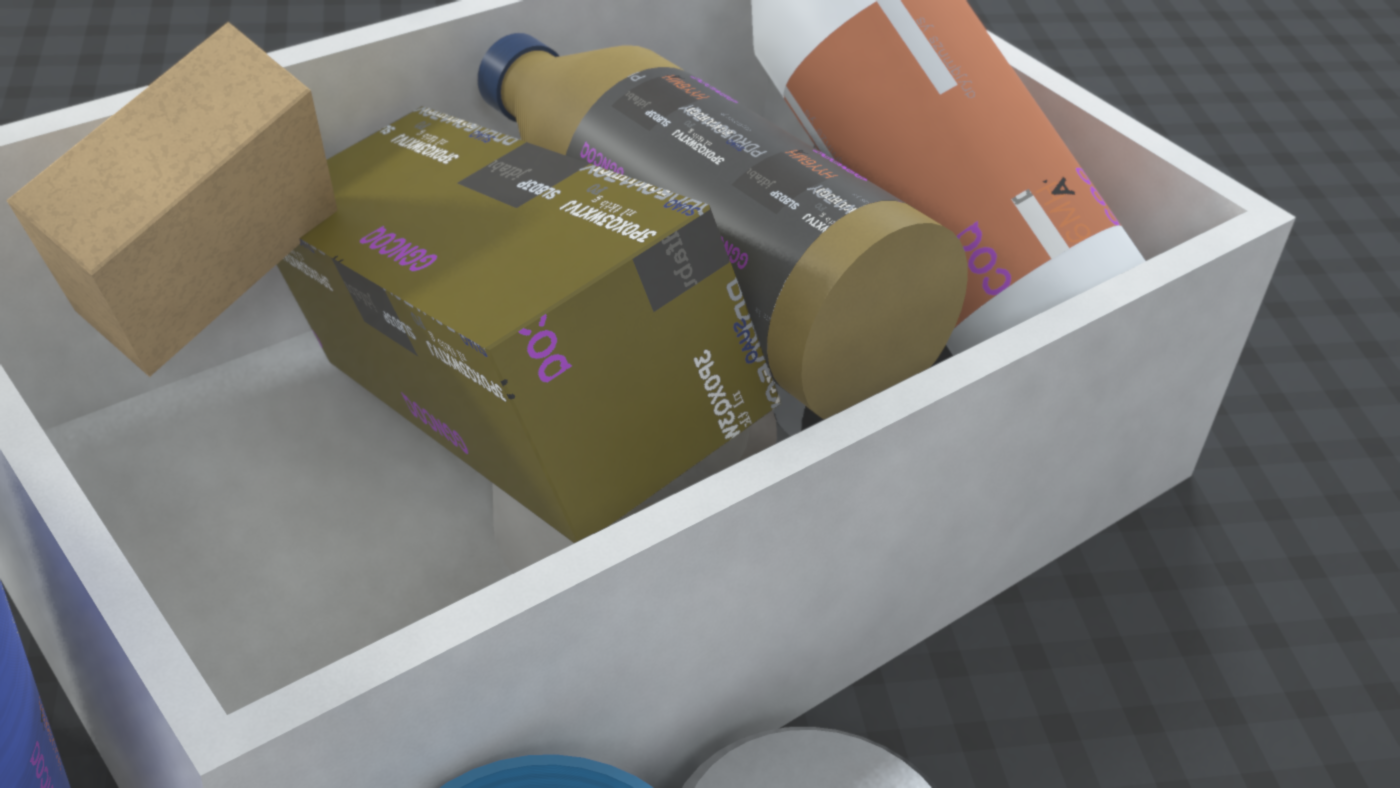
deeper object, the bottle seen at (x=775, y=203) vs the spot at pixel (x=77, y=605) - The bottle seen at (x=775, y=203)
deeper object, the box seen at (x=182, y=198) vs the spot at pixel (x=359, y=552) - The spot at pixel (x=359, y=552)
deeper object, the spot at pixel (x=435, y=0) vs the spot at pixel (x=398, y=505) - The spot at pixel (x=435, y=0)
